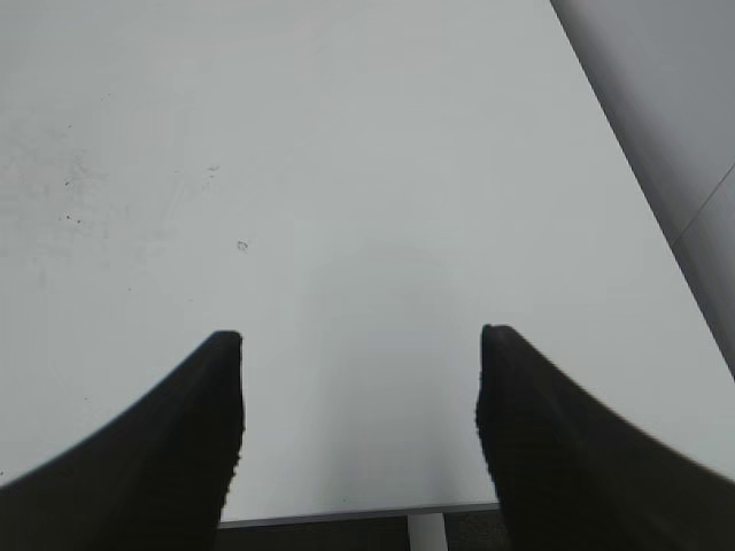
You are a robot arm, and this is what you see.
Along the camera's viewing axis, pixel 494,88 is 52 cm out.
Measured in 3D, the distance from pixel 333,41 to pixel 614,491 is 55 cm.
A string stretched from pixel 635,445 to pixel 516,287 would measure 32 cm.
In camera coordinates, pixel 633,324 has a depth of 38 cm.
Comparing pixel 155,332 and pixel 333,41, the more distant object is pixel 333,41.
